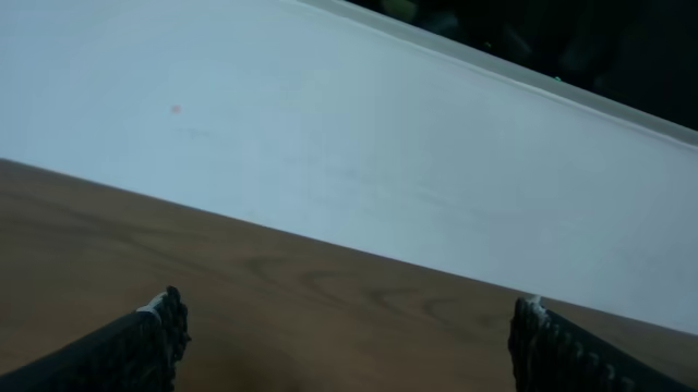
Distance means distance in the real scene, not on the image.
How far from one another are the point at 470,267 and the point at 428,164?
24.4 cm

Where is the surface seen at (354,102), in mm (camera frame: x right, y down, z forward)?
(4, -139, 527)

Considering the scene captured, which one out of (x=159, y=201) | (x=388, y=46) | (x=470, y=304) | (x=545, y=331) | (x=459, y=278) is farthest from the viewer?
(x=459, y=278)

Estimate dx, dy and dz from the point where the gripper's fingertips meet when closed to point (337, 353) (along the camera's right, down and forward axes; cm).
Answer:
(-1.8, 17.2, 36.7)

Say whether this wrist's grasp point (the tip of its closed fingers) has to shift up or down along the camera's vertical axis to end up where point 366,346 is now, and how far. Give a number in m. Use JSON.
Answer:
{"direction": "down", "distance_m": 0.173}

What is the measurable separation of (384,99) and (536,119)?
23.6 centimetres

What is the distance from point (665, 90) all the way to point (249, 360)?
2.497 feet

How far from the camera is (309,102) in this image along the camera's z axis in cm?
52.6

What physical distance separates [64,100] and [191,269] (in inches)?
12.44

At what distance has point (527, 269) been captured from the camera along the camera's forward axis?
2.276 feet

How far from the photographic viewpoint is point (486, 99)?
526 millimetres

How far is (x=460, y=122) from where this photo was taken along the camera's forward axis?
54.3 centimetres

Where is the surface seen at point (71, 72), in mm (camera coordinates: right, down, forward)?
(-401, -177, 500)

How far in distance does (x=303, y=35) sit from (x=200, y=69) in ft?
0.51

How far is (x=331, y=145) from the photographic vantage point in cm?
55.8

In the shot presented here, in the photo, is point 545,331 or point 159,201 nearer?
point 545,331

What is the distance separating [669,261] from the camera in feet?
2.26

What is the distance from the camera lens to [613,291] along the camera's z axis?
0.73m

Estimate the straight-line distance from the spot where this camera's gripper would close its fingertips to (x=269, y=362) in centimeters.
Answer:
37.9

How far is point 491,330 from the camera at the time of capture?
59.6 cm

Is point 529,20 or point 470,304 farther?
point 470,304

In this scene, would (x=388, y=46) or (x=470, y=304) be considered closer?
(x=388, y=46)

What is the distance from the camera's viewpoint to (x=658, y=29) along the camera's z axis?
0.54m

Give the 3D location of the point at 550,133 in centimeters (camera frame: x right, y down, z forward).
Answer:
(31.0, -9.9, 55.2)

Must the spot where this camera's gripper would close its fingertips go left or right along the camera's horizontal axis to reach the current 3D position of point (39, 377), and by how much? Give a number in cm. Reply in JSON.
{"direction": "left", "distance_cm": 5.0}

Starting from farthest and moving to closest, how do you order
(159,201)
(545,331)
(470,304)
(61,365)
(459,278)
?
(459,278), (470,304), (159,201), (545,331), (61,365)

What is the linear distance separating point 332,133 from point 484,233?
33.4 centimetres
